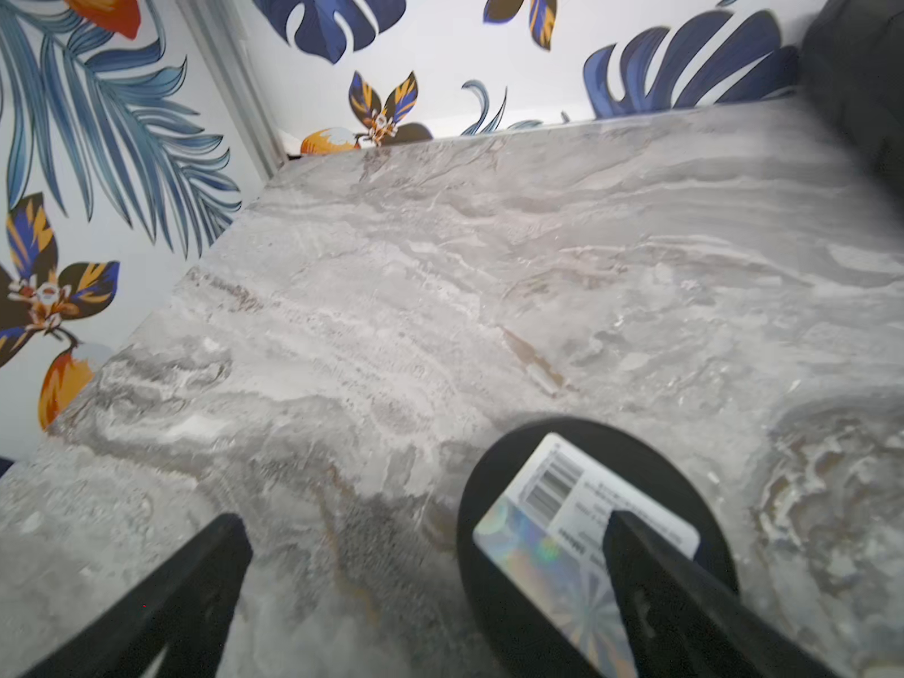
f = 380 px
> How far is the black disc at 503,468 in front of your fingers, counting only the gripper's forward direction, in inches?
Approximately 1.6in
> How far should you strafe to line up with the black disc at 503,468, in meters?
0.028m right
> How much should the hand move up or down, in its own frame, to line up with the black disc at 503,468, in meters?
0.021m down
